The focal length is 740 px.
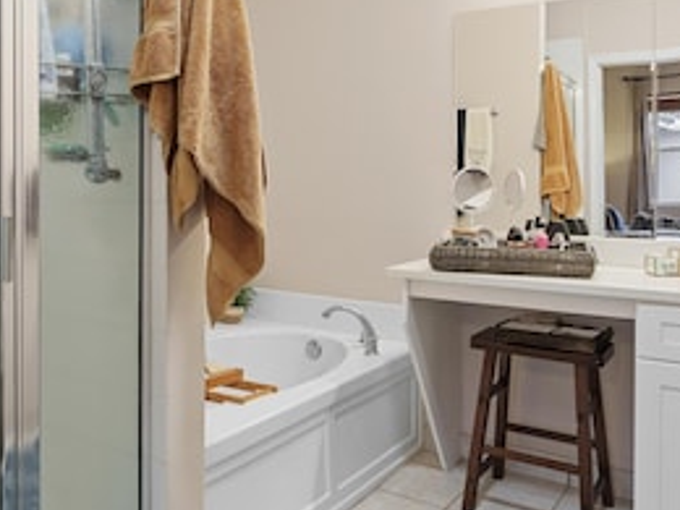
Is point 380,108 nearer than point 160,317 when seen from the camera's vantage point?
No

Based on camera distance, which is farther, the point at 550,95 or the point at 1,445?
the point at 550,95

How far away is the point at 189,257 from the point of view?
5.69 ft

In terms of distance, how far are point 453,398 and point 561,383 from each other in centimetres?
42

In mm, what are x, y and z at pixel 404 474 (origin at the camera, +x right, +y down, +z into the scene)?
(236, 830, 2937)

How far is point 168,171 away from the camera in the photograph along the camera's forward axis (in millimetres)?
1652

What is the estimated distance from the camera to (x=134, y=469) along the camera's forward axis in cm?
172

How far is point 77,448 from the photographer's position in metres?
1.59

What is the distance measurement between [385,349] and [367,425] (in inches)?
14.2

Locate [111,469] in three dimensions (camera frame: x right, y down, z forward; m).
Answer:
(-0.51, 0.47, 1.67)

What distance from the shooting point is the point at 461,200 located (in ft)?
9.68

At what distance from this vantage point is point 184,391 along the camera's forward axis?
175cm

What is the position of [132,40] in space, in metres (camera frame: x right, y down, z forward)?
(-0.48, -0.49, 1.63)

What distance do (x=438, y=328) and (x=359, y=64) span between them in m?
1.18

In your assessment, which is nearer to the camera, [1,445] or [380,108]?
[1,445]

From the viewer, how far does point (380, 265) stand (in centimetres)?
322

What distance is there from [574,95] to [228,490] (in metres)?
1.82

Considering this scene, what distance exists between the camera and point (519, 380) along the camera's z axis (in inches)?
117

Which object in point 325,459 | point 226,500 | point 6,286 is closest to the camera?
point 6,286

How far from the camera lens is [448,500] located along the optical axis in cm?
271

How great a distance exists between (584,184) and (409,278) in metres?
0.75

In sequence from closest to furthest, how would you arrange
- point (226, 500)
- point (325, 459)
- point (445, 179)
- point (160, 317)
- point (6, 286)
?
point (6, 286)
point (160, 317)
point (226, 500)
point (325, 459)
point (445, 179)

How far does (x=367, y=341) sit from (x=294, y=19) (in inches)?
58.8
